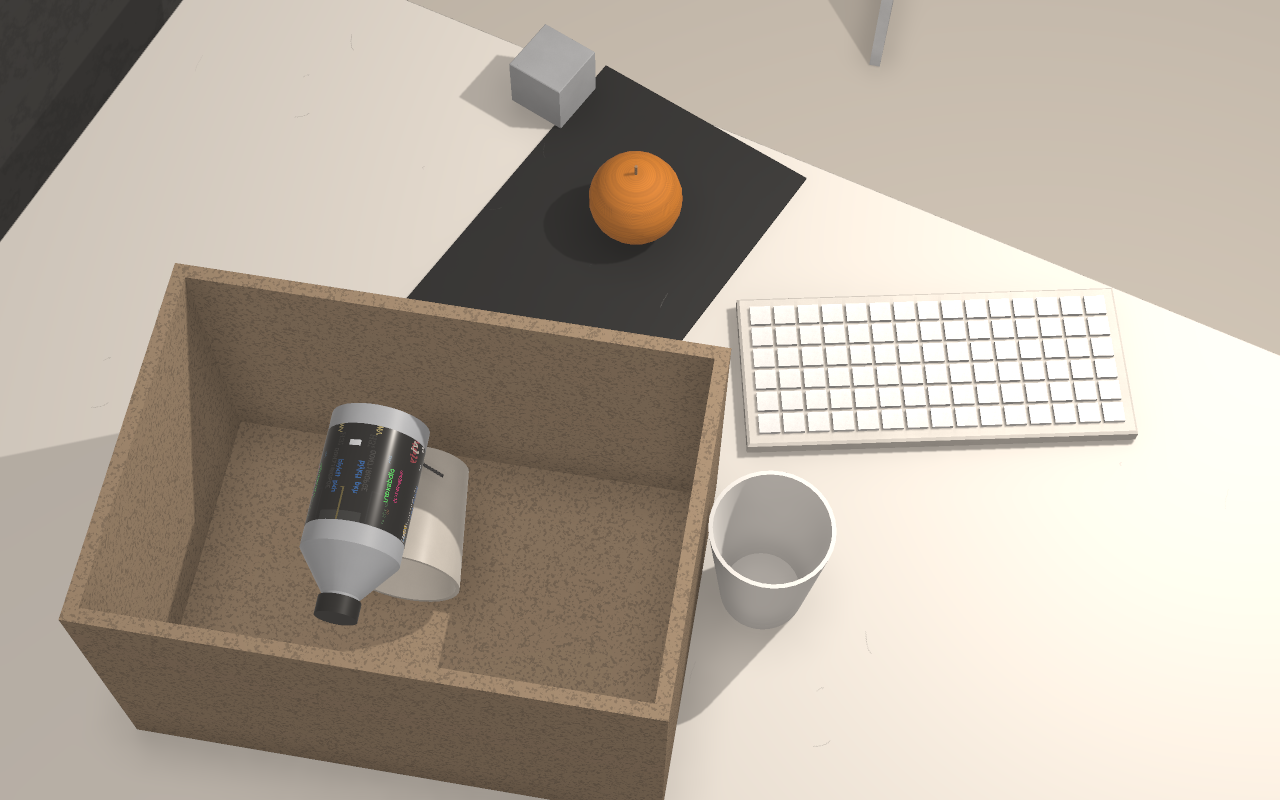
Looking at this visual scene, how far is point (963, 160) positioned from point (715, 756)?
1301 mm

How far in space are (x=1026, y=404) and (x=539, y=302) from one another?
391mm

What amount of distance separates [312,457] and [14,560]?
232 millimetres

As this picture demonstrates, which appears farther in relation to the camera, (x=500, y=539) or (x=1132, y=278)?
(x=1132, y=278)

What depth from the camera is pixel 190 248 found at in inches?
61.96

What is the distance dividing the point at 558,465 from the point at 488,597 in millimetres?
115

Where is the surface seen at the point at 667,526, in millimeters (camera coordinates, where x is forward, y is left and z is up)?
(1463, -21, -95)

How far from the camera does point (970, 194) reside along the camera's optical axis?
2.48 metres

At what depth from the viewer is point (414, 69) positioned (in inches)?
65.26

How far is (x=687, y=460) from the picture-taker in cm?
142.6

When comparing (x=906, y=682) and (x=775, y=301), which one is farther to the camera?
(x=775, y=301)

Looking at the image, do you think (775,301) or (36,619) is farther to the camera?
(775,301)

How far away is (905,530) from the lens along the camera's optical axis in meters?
1.47

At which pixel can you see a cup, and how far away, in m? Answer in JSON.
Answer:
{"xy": [769, 545], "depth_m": 1.442}

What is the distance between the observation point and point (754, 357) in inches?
59.60

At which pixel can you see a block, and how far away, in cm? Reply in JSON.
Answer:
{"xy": [552, 76], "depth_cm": 159.1}

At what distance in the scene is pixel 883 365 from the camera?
4.971ft

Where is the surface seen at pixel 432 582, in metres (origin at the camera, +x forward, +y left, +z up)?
(1.431, 0.153, -0.134)

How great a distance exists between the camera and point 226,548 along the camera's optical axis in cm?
145.1
